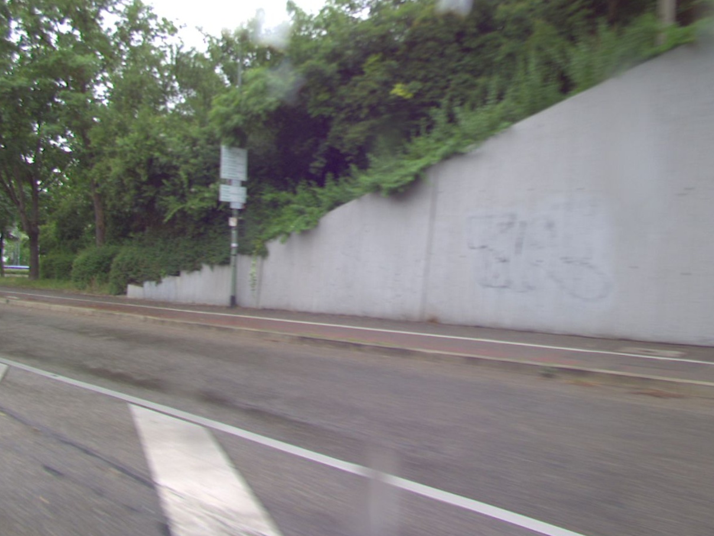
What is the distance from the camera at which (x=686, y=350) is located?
27.8 ft

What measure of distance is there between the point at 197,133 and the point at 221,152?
1.12 m

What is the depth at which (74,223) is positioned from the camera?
101 ft

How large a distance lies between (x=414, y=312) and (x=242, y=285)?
18.0ft

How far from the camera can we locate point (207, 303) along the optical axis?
635 inches

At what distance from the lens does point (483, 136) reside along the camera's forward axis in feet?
35.8

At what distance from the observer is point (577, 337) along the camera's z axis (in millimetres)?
9499

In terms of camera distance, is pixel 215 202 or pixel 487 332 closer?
pixel 487 332

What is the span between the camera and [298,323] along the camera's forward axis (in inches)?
490

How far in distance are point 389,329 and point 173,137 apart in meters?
8.98

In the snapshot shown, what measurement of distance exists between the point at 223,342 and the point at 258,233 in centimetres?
505

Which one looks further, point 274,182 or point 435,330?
point 274,182

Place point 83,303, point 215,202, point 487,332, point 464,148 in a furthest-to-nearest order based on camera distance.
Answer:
point 83,303, point 215,202, point 464,148, point 487,332

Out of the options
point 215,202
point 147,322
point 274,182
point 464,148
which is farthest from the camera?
point 274,182

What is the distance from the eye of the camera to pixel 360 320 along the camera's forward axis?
492 inches

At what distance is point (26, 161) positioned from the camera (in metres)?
25.1

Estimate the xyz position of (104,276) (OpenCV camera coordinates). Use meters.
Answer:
(-9.71, 0.33, 22.41)

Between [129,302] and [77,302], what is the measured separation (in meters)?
2.13

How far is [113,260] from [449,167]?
52.4 feet

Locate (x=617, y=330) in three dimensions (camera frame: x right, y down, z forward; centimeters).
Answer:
(395, 91, 909)

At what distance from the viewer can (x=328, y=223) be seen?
526 inches

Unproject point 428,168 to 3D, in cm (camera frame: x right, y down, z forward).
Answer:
(139, -188, 1147)

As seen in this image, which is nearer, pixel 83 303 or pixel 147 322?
pixel 147 322
